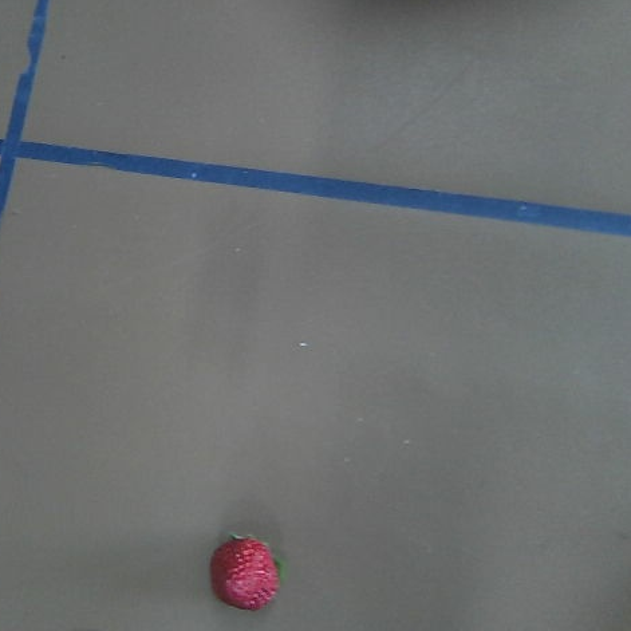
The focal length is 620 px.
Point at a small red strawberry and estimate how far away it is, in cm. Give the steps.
Location: (244, 571)
Opposite edges: (211, 573), (277, 573)
Span in the image = 277 - 211 = 66 px
Physical span ≈ 3.1 cm
Distance = focal length · physical span / span in the image = 620 · 3.1 / 66 = 29.1 cm
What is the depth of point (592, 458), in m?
0.276
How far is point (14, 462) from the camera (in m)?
0.336
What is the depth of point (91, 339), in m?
0.335
